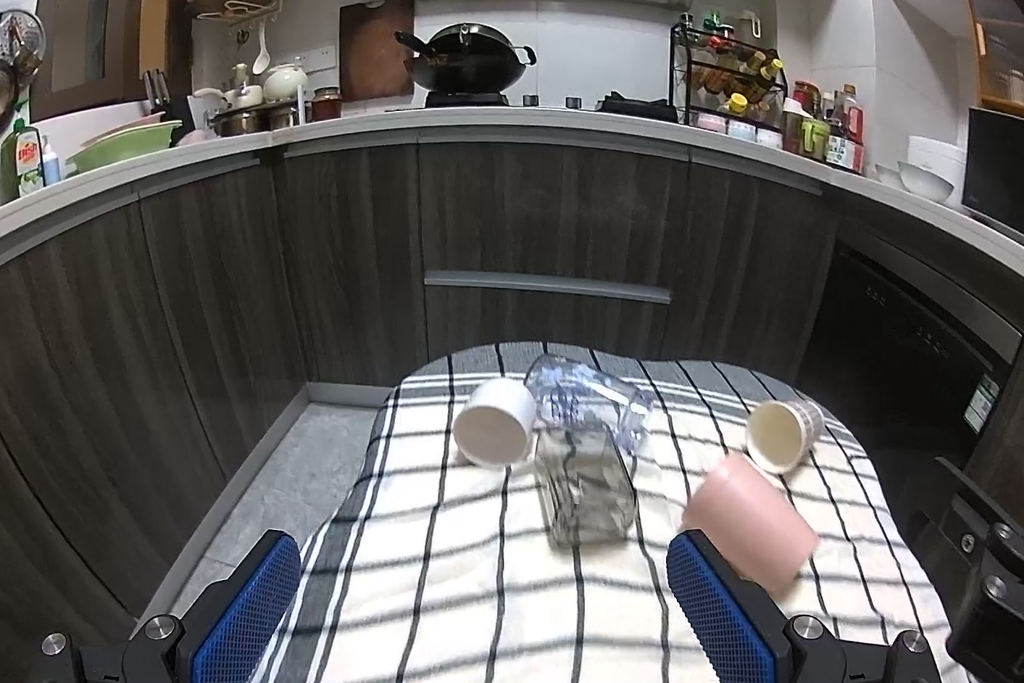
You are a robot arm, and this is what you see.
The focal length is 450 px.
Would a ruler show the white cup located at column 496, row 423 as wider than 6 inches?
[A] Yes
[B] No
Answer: B
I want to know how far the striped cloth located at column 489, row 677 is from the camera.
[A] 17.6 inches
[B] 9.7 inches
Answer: B
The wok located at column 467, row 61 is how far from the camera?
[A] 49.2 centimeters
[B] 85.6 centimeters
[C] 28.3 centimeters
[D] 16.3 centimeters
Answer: B
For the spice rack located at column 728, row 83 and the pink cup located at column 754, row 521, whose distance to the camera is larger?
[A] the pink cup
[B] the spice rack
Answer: B
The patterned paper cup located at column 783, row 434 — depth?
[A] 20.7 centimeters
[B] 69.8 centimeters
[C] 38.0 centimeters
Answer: C
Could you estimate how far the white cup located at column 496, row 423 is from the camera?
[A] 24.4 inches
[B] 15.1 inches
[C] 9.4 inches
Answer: B
